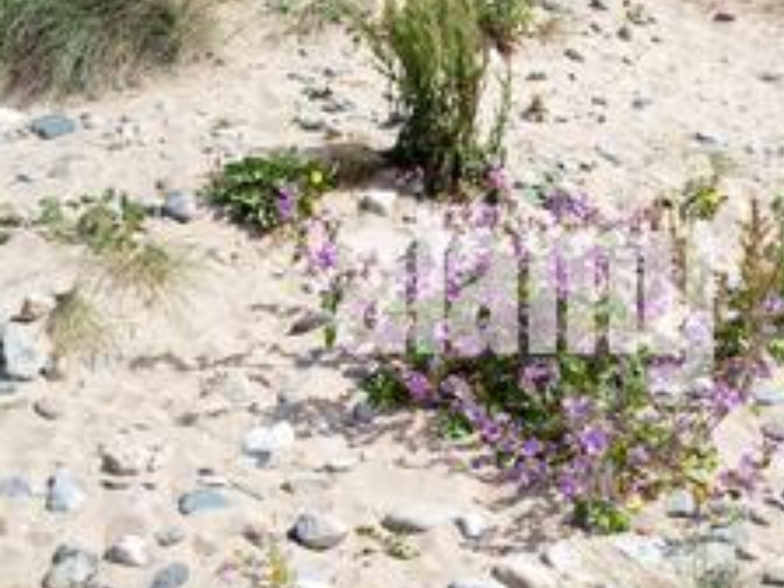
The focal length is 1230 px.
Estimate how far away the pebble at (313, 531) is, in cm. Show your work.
Endpoints: (288, 531), (346, 531)
True size ≈ 14.8 cm
Size in pixels = 346 − 288 = 58 px
Distance from the camera = focal length × true size ÷ size in pixels = 1230 × 14.8 ÷ 58 = 313.9 cm
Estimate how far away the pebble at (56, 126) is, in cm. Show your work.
Endpoints: (29, 131), (76, 120)
True size ≈ 20.7 cm
Size in pixels = √((76 − 29)² + (131 − 120)²) = 48 px
Distance from the camera = focal length × true size ÷ size in pixels = 1230 × 20.7 ÷ 48 = 530.4 cm
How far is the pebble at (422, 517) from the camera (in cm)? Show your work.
Endpoints: (381, 520), (453, 518)
True size ≈ 19.0 cm
Size in pixels = √((453 − 381)² + (520 − 518)²) = 72 px
Distance from the camera = focal length × true size ÷ size in pixels = 1230 × 19.0 ÷ 72 = 324.6 cm
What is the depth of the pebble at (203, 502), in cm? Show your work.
Endpoints: (178, 505), (228, 496)
True size ≈ 13.7 cm
Size in pixels = √((228 − 178)² + (505 − 496)²) = 51 px
Distance from the camera = focal length × true size ÷ size in pixels = 1230 × 13.7 ÷ 51 = 330.4 cm
